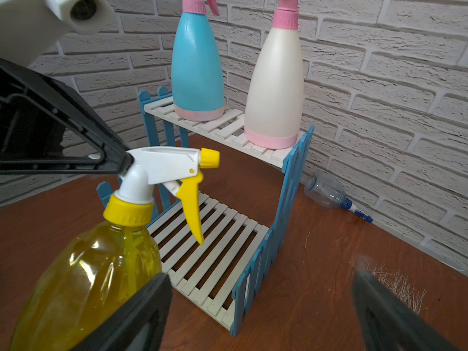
From the wrist camera, does the shelf rack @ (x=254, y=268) show up left or right of the gripper? left
Gripper aimed at the yellow container @ (x=110, y=261), within 5 cm? (yes/no) no
How far to the left or right of where the gripper is pointing is the light-blue container @ (x=197, y=81)? left 10.3 cm
From the wrist camera's point of view, how high or low is the light-blue container @ (x=197, y=81) relative to the gripper's aim? up 6.4 cm
